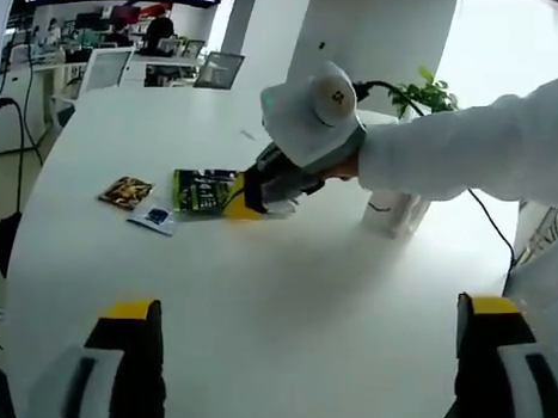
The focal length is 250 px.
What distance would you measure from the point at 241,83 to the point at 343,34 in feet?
5.130

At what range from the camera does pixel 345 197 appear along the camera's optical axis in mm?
411

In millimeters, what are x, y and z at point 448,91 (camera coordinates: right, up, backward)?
(826, 569, -932)

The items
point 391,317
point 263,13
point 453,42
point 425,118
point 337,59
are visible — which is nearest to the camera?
point 425,118

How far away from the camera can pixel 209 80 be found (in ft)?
6.722

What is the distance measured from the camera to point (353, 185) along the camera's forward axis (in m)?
0.456

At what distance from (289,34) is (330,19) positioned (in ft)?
2.969

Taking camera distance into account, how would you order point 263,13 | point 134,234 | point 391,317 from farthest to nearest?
1. point 263,13
2. point 134,234
3. point 391,317

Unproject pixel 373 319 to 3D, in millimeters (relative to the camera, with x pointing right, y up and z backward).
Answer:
(86, -108, -213)

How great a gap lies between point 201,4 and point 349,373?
22.052 feet

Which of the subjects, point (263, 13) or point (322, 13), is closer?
point (263, 13)

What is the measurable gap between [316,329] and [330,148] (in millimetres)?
152

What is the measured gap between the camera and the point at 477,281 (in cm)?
27.3

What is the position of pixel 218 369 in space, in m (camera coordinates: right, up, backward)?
(-0.048, -0.117, -0.153)

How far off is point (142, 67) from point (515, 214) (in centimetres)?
264.4

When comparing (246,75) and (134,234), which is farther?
(246,75)

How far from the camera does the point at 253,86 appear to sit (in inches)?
108.52

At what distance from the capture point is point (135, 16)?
2.874m

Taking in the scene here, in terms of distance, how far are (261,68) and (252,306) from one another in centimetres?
299.6

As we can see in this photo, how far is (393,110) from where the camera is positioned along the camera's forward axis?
8.011 feet

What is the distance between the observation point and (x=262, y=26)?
2.303 m

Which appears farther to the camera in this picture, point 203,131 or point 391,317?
point 203,131

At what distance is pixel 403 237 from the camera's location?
0.340 metres
